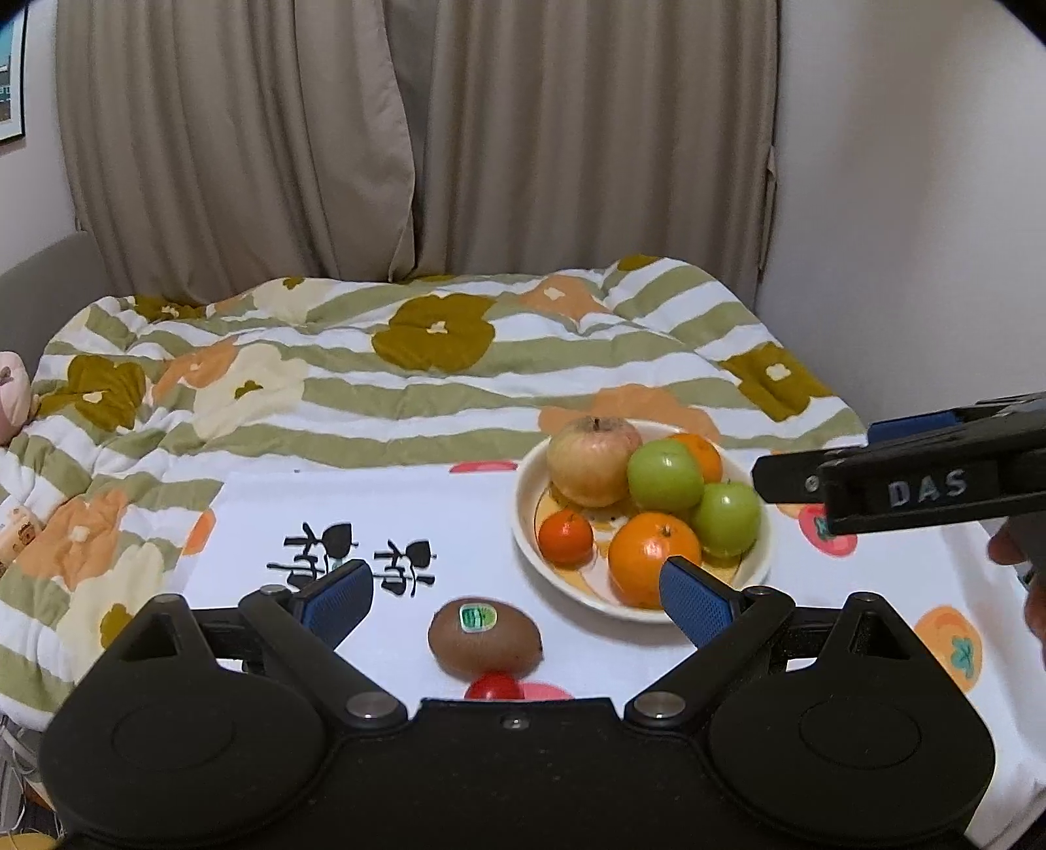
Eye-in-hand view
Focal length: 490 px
(1) Check which of the cream plate at (x=523, y=516) and the striped flowered quilt at (x=424, y=365) is farther from the camera.
Solution: The striped flowered quilt
(2) Which is closer: the brown kiwi at (x=483, y=633), the small tangerine at (x=566, y=536)?
Solution: The brown kiwi
(3) How far away from the viewer does the reddish apple at (x=591, y=458) sit?
Solution: 13.2 inches
(4) Along its longest axis, how long is the brown kiwi at (x=483, y=633)?
Solution: 2.5 inches
